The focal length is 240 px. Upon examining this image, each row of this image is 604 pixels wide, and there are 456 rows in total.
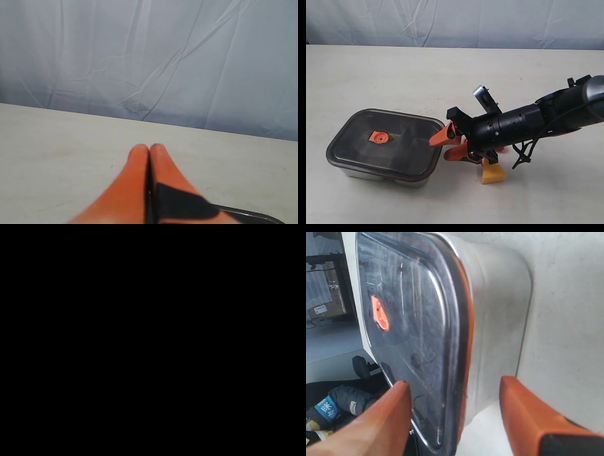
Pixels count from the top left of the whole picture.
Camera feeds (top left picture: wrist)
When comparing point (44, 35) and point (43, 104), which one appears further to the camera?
point (43, 104)

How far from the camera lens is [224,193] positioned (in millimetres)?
487

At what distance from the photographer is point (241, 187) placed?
20.32 inches

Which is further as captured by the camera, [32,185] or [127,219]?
[32,185]

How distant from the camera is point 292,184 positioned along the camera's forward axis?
1.867 ft

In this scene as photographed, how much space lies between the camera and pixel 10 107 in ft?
2.018

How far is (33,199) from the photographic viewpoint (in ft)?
1.232

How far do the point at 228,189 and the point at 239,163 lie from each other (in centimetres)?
12.6

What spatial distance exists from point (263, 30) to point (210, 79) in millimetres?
197

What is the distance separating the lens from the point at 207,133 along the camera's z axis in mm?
725

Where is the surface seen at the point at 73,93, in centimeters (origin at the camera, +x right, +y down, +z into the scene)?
(-21.6, -5.3, 70.2)

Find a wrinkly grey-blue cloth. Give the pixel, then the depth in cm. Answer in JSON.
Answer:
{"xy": [137, 49], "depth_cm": 67.2}

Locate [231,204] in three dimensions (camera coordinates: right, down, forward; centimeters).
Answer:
(15.2, 16.7, 46.5)

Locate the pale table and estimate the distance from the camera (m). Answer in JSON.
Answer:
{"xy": [47, 154], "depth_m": 0.476}

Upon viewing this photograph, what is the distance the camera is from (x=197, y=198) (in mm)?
75

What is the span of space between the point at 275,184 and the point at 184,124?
31.3 centimetres

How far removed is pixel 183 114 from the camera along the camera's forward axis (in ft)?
2.562

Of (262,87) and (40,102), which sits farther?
(262,87)

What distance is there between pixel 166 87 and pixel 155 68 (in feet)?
0.231
